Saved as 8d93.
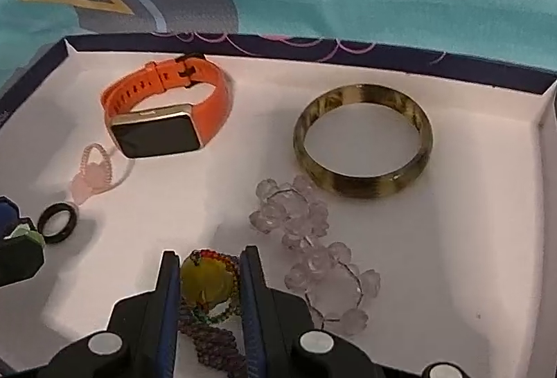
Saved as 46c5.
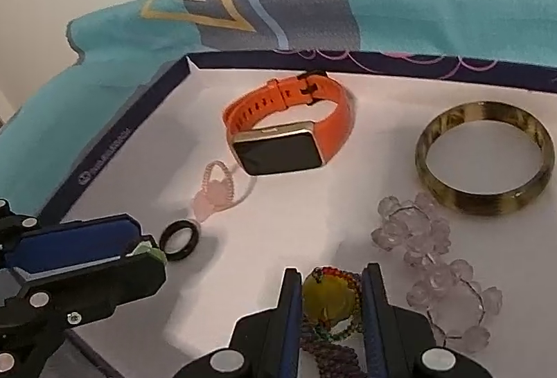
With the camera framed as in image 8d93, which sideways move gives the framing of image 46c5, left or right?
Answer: left
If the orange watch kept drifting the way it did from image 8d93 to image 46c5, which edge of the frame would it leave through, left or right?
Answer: right
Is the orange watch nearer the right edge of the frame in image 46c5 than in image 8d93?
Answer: yes
